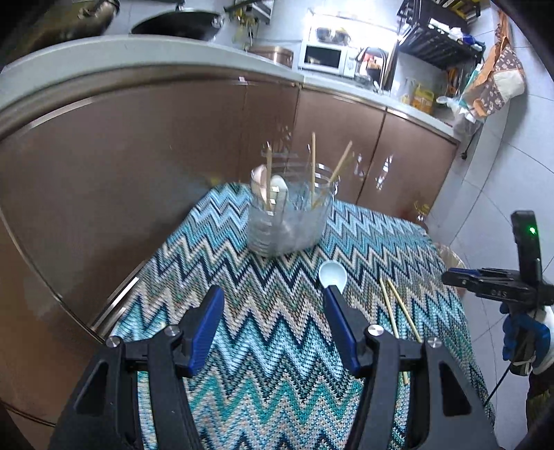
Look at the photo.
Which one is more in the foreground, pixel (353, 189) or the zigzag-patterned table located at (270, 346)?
The zigzag-patterned table located at (270, 346) is closer.
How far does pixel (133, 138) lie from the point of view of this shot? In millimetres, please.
Depth: 231 millimetres.
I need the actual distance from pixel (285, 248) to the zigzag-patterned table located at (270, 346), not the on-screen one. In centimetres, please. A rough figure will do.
16 centimetres
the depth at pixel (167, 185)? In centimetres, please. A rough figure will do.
The camera is 35 centimetres from pixel (167, 185).
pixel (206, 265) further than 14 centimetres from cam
Yes
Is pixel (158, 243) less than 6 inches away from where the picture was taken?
No
